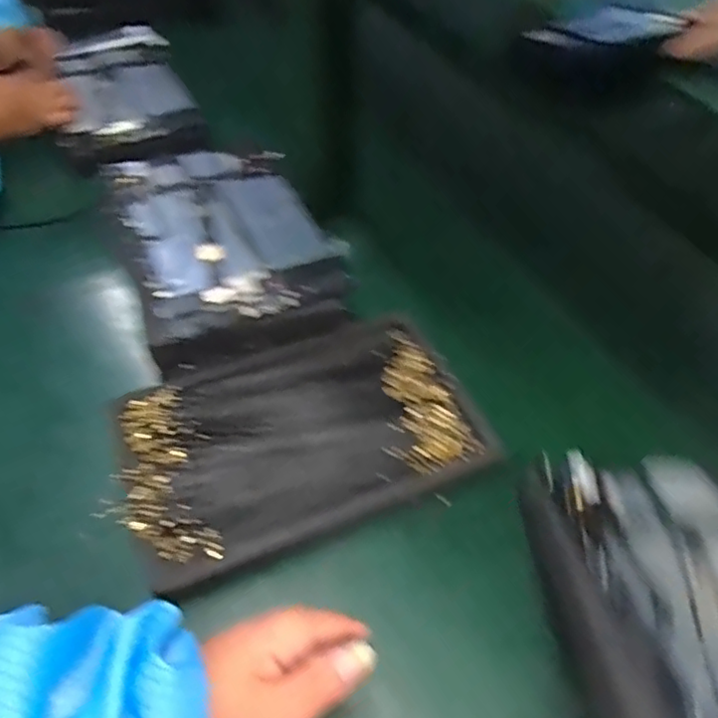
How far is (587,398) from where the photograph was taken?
24.94 inches

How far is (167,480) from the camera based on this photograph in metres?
0.421

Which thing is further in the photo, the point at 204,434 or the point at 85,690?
the point at 204,434

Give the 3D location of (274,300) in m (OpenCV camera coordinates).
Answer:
(-0.064, -0.044, 0.482)

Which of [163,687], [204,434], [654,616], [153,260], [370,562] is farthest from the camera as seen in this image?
[153,260]

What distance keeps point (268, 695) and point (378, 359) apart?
257 millimetres

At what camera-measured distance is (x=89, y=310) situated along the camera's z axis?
0.534 meters

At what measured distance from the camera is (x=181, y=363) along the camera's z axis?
0.476 m

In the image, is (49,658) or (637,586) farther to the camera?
(637,586)

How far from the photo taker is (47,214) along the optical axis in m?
0.592

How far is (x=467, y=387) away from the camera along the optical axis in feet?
2.108

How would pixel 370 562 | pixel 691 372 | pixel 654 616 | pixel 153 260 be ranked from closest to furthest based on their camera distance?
pixel 654 616
pixel 370 562
pixel 153 260
pixel 691 372

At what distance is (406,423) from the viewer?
457 millimetres

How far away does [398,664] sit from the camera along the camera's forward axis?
378 millimetres

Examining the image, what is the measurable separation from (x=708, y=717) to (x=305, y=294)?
35.9cm

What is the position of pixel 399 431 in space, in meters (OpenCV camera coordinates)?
(0.029, 0.051, 0.453)

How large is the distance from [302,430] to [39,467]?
0.615 ft

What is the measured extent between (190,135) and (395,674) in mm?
578

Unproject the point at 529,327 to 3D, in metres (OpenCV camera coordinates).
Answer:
(0.168, -0.031, 0.624)

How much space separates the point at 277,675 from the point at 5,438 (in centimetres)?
28.8

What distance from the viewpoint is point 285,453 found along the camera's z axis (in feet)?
1.453

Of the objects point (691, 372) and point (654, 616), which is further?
point (691, 372)

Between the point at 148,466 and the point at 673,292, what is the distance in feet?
1.634
